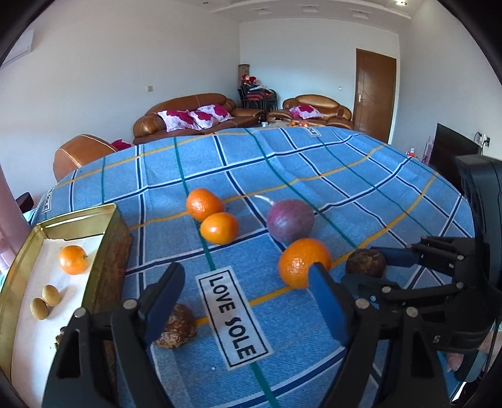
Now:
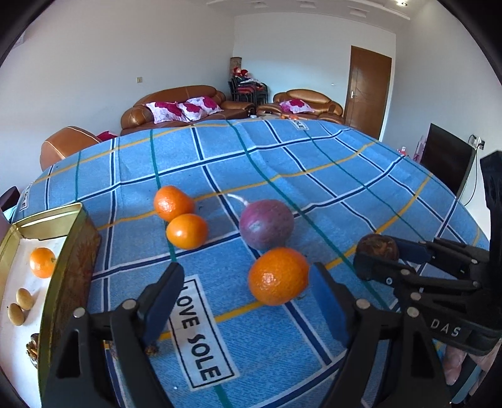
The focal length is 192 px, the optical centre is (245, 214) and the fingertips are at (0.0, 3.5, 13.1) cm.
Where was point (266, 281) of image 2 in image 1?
[295, 265]
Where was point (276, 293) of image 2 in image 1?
[304, 276]
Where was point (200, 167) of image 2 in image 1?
[223, 172]
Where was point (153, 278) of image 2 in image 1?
[187, 271]
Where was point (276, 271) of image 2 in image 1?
[304, 255]
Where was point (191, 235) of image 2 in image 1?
[225, 231]
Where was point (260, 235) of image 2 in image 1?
[287, 229]
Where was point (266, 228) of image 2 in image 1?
[292, 223]
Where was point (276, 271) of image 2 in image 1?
[304, 256]
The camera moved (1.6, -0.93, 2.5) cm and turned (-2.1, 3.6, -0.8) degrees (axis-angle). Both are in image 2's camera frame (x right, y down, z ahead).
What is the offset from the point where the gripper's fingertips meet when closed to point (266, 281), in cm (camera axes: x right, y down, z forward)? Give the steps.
In image 1: (295, 265)
Lens distortion: small
Without the rotation = (295, 265) rotated by (2.1, -3.6, 0.8) degrees = (281, 257)
Disparity in y = 257 − 281 = -24 px
Pixels from centre = 257 − 214 = 43 px
Depth = (focal length × move down − pixels from centre × move ahead) ÷ disparity = (192 × (-0.93) − 43 × 2.5) ÷ (-24) = (-178.56 − 107.5) ÷ (-24) = -286.06 ÷ (-24) = 11.9 cm
Right of the camera ≈ 1.4 cm
Down from the camera ≈ 4.4 cm
From the fingertips = (right, down, depth) − fingertips = (1.4, 4.4, 11.9) − (0.0, 3.5, 13.1) = (1.4, 0.9, -1.2) cm
If I closed now, would that point be between the fingertips? yes
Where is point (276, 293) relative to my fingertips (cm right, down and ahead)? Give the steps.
In image 1: (304, 276)
Lens distortion: small
Without the rotation = (304, 276) rotated by (2.1, -3.6, 0.8) degrees = (290, 268)
Disparity in y = 268 − 293 = -25 px
Pixels from centre = 268 − 214 = 54 px
Depth = (focal length × move down − pixels from centre × move ahead) ÷ disparity = (192 × (-0.93) − 54 × 2.5) ÷ (-25) = (-178.56 − 135) ÷ (-25) = -313.56 ÷ (-25) = 12.5 cm
Right of the camera ≈ 2.2 cm
Down from the camera ≈ 5.6 cm
From the fingertips = (right, down, depth) − fingertips = (2.2, 5.6, 12.5) − (0.0, 3.5, 13.1) = (2.2, 2.1, -0.6) cm
If I closed now, would that point be between the fingertips? no
